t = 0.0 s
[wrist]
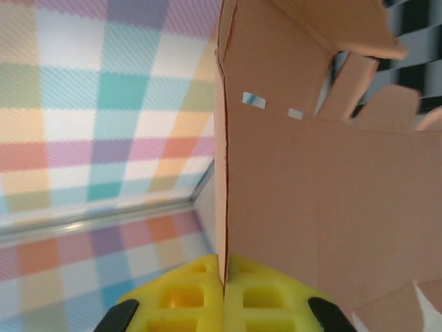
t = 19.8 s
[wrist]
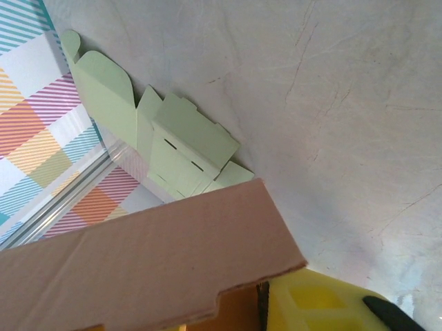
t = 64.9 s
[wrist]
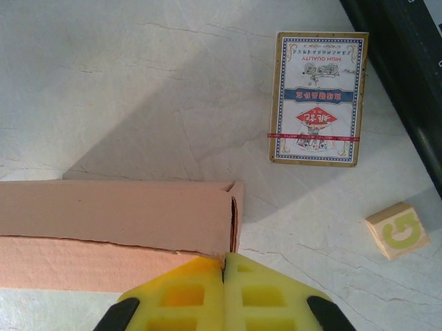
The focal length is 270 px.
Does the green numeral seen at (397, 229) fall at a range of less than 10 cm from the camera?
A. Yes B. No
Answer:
B
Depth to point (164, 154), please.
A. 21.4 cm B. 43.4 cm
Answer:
A
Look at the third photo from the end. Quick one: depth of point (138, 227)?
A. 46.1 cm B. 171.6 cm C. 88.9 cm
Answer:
C
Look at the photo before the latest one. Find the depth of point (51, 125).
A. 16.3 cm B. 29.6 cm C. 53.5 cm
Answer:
C
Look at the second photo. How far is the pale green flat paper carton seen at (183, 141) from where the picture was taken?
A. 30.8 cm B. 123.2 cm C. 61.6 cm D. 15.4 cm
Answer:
A
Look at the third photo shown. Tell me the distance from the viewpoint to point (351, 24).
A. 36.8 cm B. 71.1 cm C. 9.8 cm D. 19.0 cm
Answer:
D
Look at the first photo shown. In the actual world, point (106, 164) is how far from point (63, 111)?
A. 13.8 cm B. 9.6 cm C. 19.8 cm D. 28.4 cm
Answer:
C
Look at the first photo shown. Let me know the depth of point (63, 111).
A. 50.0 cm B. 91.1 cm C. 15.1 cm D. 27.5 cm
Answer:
A
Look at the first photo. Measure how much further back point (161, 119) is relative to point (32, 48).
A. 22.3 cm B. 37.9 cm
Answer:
A
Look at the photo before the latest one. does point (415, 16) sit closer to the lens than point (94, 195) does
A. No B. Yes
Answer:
B
